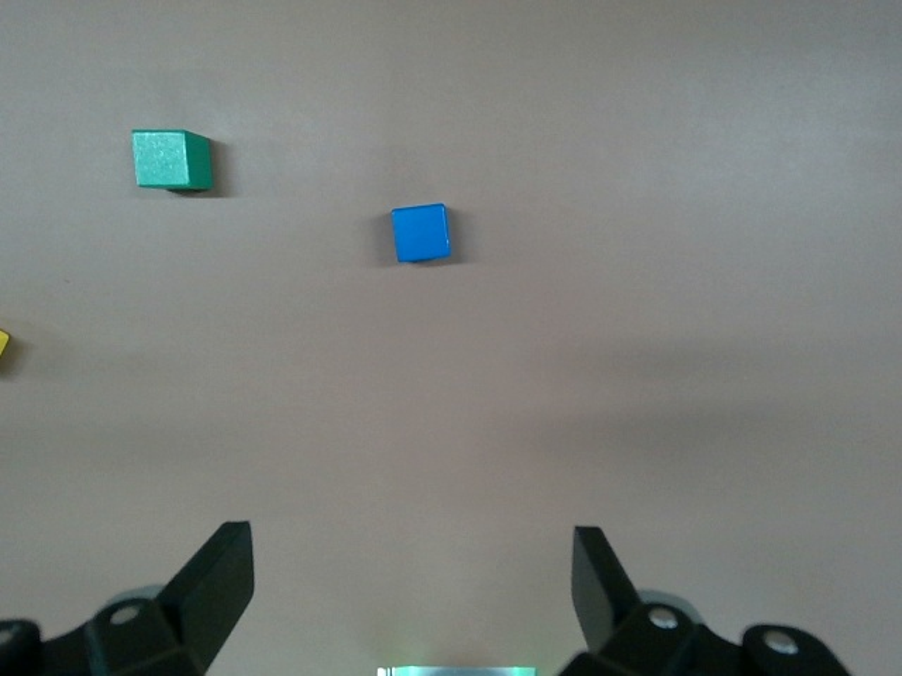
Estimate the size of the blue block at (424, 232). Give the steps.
Physical span ≈ 5.0 cm
Endpoints: (395, 236), (448, 229)
Apparent span = √((448 - 395)² + (236 - 229)²) = 53 px
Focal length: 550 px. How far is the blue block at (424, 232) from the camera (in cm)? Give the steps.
Distance from the camera = focal length × physical span / apparent span = 550 × 5.0 / 53 = 51.9 cm
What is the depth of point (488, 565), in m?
0.641
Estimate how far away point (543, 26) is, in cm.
51.8
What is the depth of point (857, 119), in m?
0.540
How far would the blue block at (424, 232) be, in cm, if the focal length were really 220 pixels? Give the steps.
Distance from the camera = focal length × physical span / apparent span = 220 × 5.0 / 53 = 20.8 cm
